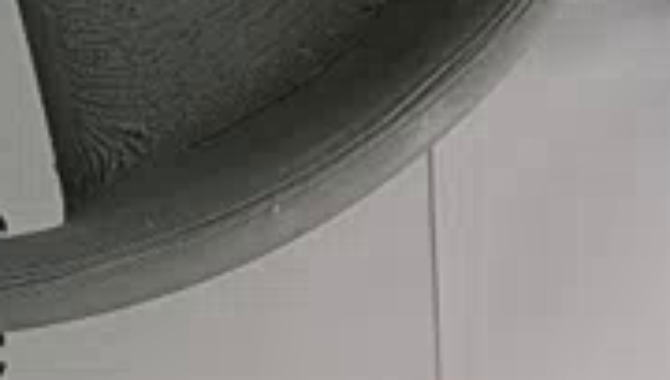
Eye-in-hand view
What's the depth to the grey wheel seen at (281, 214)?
~4.8 in
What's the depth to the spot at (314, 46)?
~5.7 in
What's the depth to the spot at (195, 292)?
~18.3 in
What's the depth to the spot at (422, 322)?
~18.1 in
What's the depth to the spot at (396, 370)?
~18.0 in
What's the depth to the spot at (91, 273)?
~4.6 in
